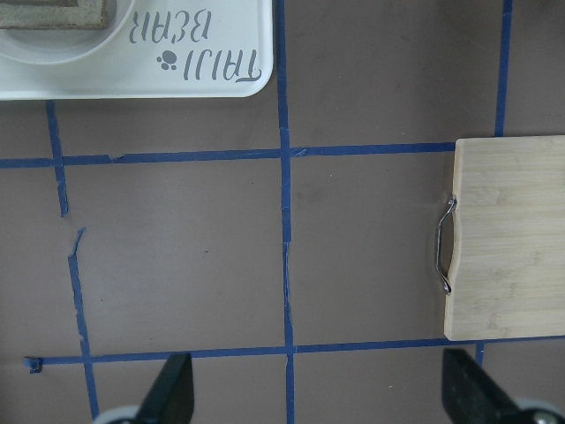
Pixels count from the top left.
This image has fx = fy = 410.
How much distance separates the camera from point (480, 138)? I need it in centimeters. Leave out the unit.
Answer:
43.8
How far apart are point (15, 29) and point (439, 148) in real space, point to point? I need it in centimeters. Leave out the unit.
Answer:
45.3
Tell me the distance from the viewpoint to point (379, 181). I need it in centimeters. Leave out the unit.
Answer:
45.6
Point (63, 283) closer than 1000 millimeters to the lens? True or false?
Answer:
true
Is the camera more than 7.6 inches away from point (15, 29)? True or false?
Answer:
true
